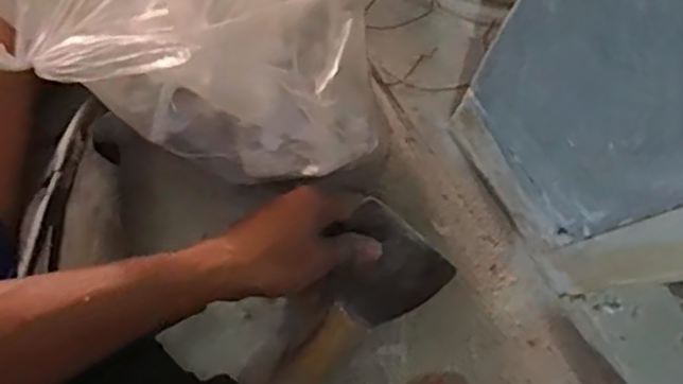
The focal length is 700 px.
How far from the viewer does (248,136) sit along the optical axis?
0.471 meters

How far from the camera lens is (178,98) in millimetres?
460

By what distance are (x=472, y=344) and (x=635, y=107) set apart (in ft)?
0.907

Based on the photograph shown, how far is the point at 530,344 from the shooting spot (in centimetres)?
55.2

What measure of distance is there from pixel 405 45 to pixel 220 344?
0.956 feet

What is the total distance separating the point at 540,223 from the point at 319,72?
7.85 inches

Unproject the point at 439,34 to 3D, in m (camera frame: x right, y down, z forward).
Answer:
(0.084, -0.135, 0.604)

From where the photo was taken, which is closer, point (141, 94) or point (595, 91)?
point (595, 91)

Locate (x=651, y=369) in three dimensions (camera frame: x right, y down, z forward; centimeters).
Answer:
(22.6, 12.9, 51.0)

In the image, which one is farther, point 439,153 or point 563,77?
point 439,153

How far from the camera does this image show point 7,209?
546mm

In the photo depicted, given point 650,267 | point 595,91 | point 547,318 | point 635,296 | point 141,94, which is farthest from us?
point 547,318

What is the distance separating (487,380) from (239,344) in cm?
19.7

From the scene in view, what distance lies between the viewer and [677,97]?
0.297 metres

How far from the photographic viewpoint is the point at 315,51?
0.467 meters

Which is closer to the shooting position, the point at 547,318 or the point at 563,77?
the point at 563,77

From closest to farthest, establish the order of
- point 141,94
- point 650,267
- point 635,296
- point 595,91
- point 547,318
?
point 595,91
point 650,267
point 141,94
point 635,296
point 547,318

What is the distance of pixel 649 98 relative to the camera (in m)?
0.315

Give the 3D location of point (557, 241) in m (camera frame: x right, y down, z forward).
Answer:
(0.155, 0.035, 0.504)

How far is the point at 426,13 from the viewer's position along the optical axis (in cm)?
60.5

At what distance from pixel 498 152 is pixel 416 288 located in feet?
0.384

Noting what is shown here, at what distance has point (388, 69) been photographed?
0.601m
